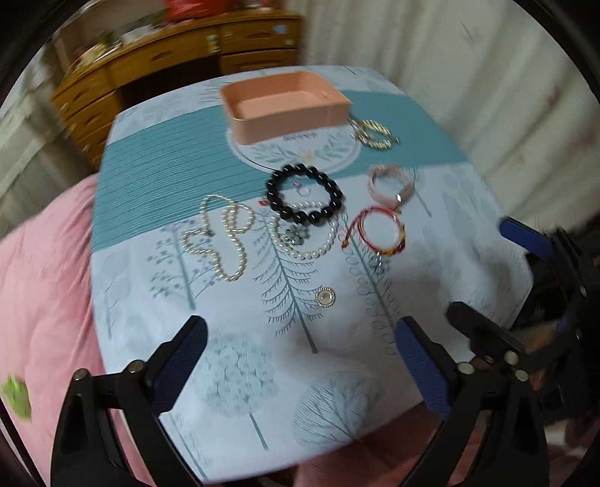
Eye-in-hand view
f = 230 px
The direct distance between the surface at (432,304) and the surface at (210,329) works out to 0.246 meters.
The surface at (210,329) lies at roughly 0.206 meters from the camera.
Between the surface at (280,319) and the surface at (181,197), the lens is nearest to the surface at (280,319).
